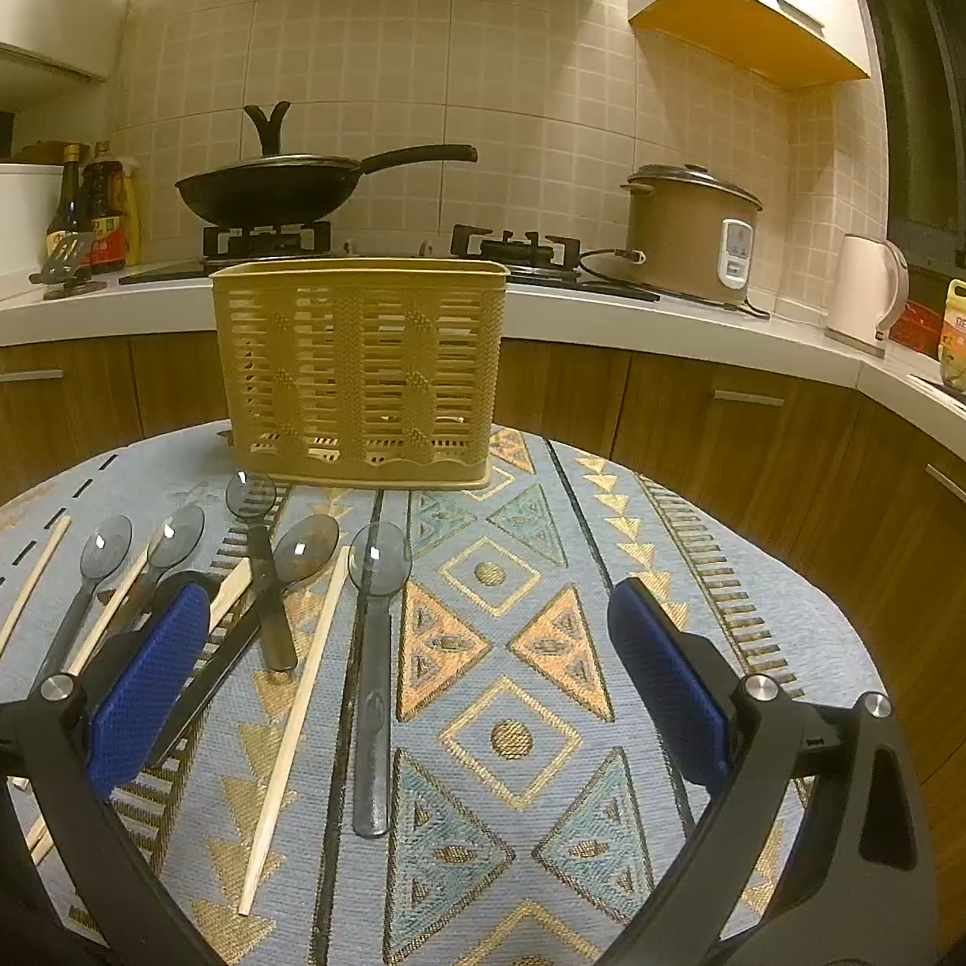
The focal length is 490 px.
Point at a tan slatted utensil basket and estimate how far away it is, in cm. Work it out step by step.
Position in the image: (360, 367)
Opposite edges: (222, 367), (496, 375)
Span in pixels = √((496 - 222)² + (375 - 367)²) = 274 px
Physical span ≈ 17.8 cm
Depth = focal length · physical span / span in pixels = 490 · 17.8 / 274 = 31.8 cm
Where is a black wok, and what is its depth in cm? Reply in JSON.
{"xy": [268, 190], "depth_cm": 60.6}
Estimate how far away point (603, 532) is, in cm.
28.7
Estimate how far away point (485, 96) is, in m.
0.85
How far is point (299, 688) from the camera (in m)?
0.19
